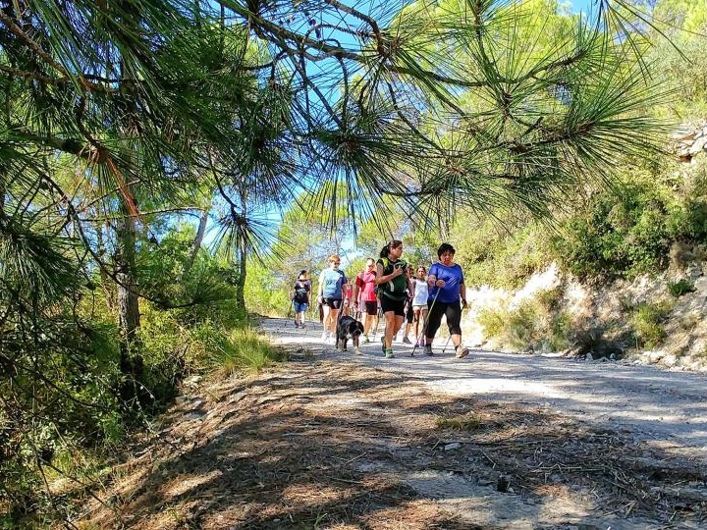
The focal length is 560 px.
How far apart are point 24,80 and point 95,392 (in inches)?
130

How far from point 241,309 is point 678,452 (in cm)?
594

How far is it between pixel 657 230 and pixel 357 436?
8.18m

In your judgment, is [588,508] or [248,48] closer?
[588,508]

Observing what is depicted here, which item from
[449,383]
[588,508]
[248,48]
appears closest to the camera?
[588,508]

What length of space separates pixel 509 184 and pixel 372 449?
6.01 feet

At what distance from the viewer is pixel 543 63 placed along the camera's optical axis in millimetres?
2693

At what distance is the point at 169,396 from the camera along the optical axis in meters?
7.62

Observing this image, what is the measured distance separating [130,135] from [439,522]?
249 centimetres

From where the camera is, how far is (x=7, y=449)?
3338 mm

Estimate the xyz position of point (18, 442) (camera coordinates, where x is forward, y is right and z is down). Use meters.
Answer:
(3.53, -2.01, 1.07)

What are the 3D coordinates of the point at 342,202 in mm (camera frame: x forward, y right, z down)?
(3046, -57, -339)

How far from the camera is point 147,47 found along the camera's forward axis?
1828 millimetres

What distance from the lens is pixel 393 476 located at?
2.99m

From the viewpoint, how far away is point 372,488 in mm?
2862

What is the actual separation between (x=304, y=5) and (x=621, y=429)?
3.10 meters

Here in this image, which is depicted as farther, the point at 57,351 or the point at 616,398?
the point at 616,398

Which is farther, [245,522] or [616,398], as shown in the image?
[616,398]

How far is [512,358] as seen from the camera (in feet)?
27.4

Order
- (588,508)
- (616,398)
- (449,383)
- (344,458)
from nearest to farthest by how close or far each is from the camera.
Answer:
(588,508), (344,458), (616,398), (449,383)

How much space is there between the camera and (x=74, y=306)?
9.92ft

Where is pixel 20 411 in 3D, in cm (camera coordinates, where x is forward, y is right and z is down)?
(309, -175, 78)

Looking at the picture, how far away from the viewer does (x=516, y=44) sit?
2.65m
